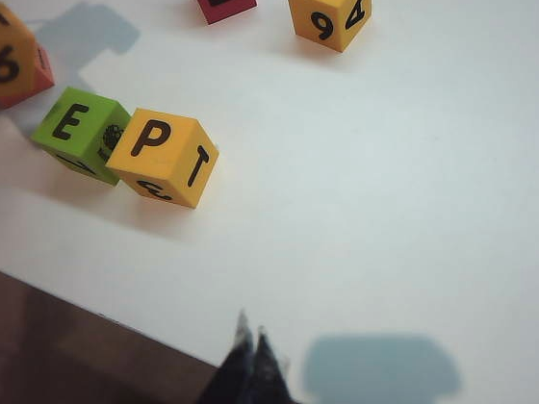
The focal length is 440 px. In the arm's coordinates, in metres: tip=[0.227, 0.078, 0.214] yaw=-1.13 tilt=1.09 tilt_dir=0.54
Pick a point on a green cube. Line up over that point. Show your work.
Green cube: at (80, 130)
Going straight down, the gripper lands at: (335, 398)
Error right in the image ≈ -0.178 m
Error up in the image ≈ 0.169 m
Image right, in the arm's axes = (cos(yaw), sin(yaw)) = (cos(-1.13), sin(-1.13)) = (0.427, -0.904)
Image up, in the arm's axes = (-sin(yaw), cos(yaw)) = (0.904, 0.427)
Move = error right * image right + error up * image up = -0.178 * (0.427, -0.904) + 0.169 * (0.904, 0.427) = (0.077, 0.233) m
Target = tip + move = (0.227, 0.078) + (0.077, 0.233) = (0.304, 0.311) m
Distance to move = sqrt(0.077^2 + 0.233^2) = 0.245 m
Lined up before moving (within 0.02 m)? 0.245 >= 0.02, so no
